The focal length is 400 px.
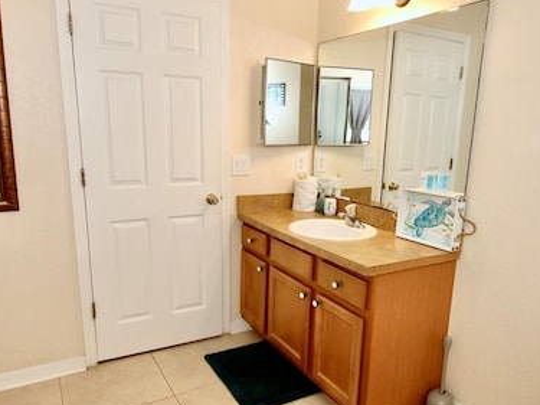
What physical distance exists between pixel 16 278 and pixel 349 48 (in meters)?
2.20

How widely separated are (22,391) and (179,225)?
117 cm

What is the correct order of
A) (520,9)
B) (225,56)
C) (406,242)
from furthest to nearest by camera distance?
(225,56) → (406,242) → (520,9)

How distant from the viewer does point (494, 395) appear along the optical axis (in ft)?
5.70

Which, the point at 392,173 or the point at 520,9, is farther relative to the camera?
the point at 392,173

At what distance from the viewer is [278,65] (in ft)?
8.00

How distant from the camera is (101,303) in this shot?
2239 millimetres

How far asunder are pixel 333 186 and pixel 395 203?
50cm

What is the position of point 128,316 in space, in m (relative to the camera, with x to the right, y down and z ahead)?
(-0.82, 0.67, 2.33)

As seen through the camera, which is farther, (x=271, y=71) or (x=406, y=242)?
(x=271, y=71)

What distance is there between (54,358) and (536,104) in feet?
8.46

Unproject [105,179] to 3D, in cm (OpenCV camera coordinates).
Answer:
(-87, -12, 215)

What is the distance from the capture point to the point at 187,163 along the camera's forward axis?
91.9 inches

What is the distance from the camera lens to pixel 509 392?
1.68 m

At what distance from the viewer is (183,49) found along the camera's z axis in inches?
87.4

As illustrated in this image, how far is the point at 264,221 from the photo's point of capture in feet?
7.57

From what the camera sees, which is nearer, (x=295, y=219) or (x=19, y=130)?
(x=19, y=130)

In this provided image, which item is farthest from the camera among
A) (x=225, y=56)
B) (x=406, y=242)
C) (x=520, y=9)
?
(x=225, y=56)

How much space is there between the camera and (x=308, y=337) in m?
1.99

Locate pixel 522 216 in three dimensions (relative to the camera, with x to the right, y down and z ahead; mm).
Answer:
(991, 59, 1591)

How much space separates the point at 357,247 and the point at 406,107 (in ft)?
2.60

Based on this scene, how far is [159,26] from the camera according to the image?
2.14 m

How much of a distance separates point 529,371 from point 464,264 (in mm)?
476
